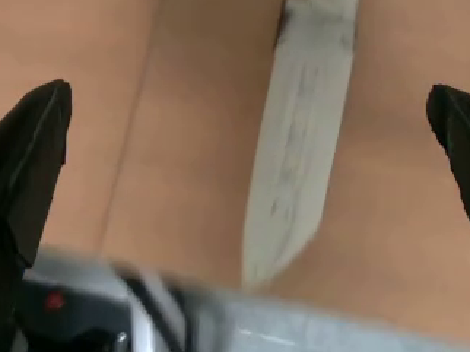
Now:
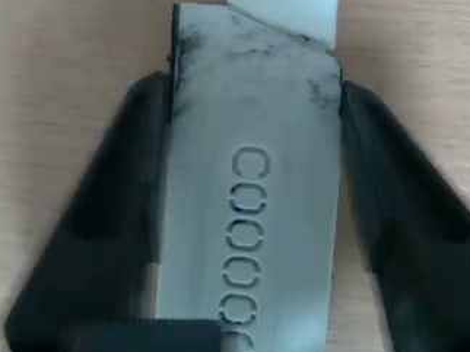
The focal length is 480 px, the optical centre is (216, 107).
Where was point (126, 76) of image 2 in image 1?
[250, 28]
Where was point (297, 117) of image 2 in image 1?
[330, 54]
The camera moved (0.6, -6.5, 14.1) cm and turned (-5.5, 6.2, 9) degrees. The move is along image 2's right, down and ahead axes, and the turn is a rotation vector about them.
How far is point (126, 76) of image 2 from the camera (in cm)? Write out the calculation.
Same point in image 1: (250, 28)
Lens distortion: small
With the camera's turn undone = (250, 28) rotated by (5.5, -6.2, -9) degrees = (182, -20)
Parallax in y = -20 - 76 = -96 px
Pixels from centre = -20 - 107 = -127 px
Depth = (focal length * move down - pixels from centre * move ahead) / parallax = (480 * (-6.5) - (-127) * 14.1) / (-96) = (-3120 - (-1790.7)) / (-96) = -1329.3 / (-96) = 13.8 cm
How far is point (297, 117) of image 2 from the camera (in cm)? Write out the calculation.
Same point in image 1: (330, 54)
Lens distortion: small
With the camera's turn undone = (330, 54) rotated by (5.5, -6.2, -9) degrees = (265, -5)
Parallax in y = -5 - 117 = -122 px
Pixels from centre = -5 - 107 = -112 px
Depth = (focal length * move down - pixels from centre * move ahead) / parallax = (480 * (-6.5) - (-112) * 14.1) / (-122) = (-3120 - (-1579.2)) / (-122) = -1540.8 / (-122) = 12.6 cm
